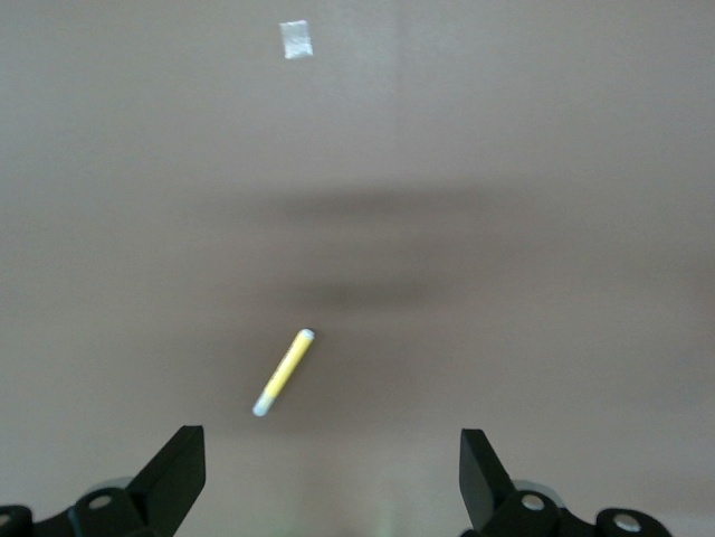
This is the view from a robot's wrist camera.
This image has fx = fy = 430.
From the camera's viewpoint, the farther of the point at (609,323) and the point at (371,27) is the point at (609,323).
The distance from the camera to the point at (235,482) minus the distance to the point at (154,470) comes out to 464 mm.
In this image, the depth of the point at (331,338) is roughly 498 mm.
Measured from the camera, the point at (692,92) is 396 mm away.
